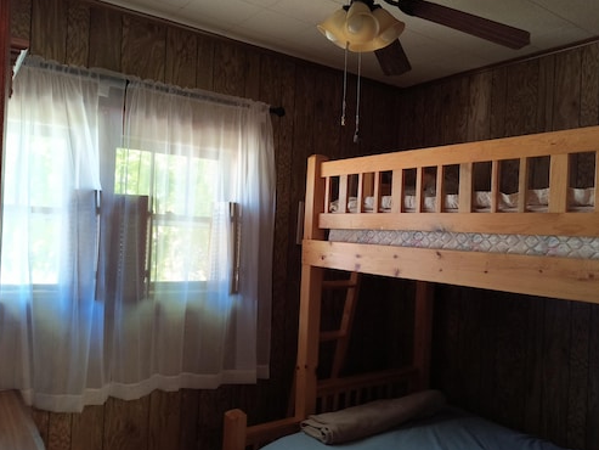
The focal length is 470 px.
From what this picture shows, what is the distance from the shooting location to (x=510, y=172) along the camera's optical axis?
9.32ft

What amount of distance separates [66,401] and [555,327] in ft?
8.43

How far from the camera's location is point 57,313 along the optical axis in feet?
7.47

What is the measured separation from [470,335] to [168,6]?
2.60 metres

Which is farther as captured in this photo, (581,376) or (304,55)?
(304,55)

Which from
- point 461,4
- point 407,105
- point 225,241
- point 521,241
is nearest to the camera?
point 521,241

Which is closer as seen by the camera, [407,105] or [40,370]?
[40,370]

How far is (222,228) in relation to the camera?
8.80ft

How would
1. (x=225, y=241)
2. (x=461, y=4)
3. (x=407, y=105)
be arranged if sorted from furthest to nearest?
(x=407, y=105), (x=225, y=241), (x=461, y=4)

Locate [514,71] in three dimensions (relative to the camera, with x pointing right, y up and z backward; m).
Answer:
(1.34, 0.95, -2.86)

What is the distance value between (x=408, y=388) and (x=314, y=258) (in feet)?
4.13

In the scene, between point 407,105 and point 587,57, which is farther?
point 407,105

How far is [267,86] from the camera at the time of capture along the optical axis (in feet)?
9.75

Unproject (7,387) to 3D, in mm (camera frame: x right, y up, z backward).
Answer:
(-1300, -726, -2158)

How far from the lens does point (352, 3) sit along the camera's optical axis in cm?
159

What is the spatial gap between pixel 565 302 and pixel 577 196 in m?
1.25

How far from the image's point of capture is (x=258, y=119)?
282cm

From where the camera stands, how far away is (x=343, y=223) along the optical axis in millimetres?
2334

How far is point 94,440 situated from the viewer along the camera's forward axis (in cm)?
243

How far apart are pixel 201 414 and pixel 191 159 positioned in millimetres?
1459

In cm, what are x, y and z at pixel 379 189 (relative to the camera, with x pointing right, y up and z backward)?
(37, 17, -216)

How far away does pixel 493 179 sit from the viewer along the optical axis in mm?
1680

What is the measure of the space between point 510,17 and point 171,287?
87.9 inches
